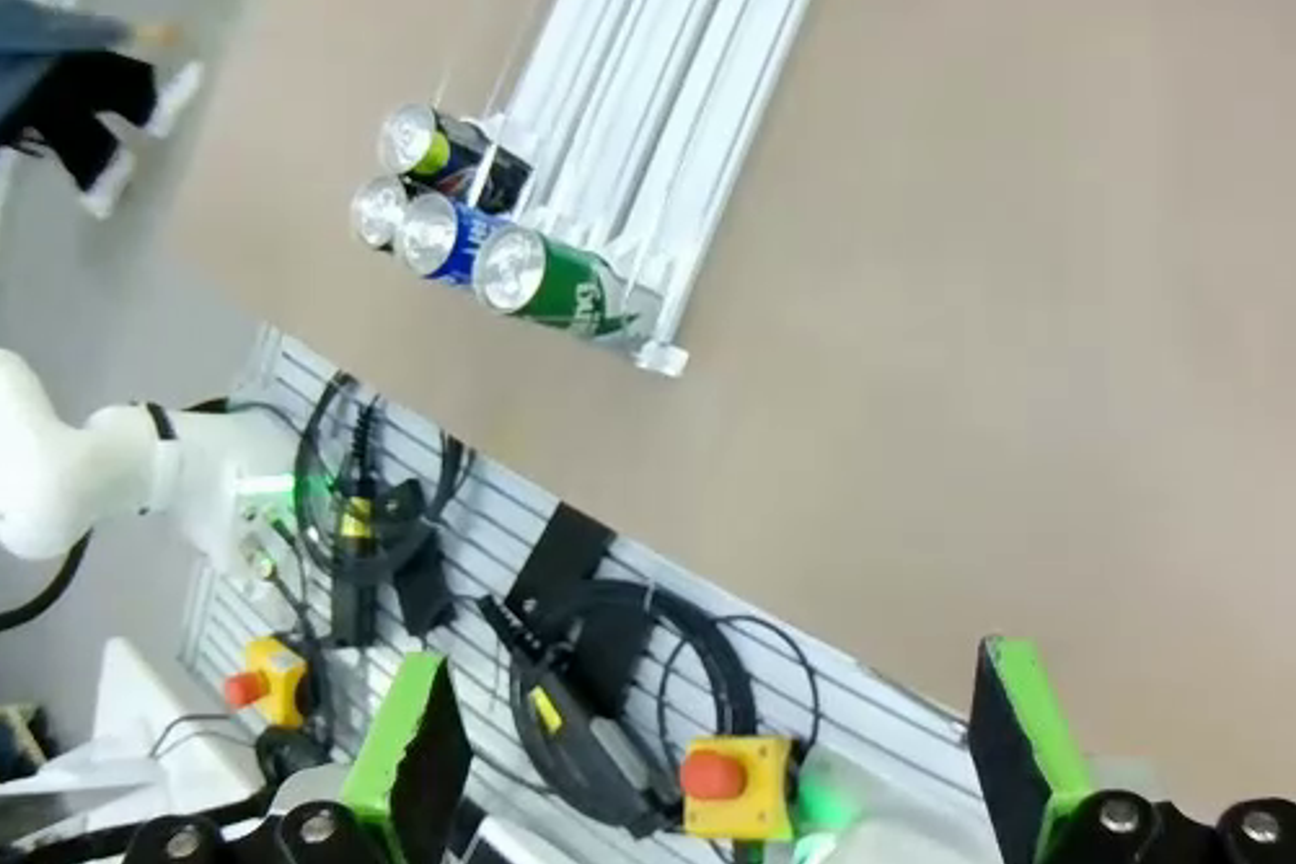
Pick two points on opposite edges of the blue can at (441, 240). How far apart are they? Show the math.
True span ≈ 4.8 cm
Endpoints: (424, 274), (460, 203)
Apparent span = sqrt((460 - 424)^2 + (274 - 203)^2) = 80 px
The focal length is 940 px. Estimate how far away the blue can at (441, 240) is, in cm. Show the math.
Distance from the camera = focal length * true span / apparent span = 940 * 4.8 / 80 = 56.4 cm
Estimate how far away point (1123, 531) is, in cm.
49.1
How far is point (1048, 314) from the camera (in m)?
0.52
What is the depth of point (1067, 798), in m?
0.10
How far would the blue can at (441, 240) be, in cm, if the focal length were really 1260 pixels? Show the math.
Distance from the camera = focal length * true span / apparent span = 1260 * 4.8 / 80 = 75.6 cm
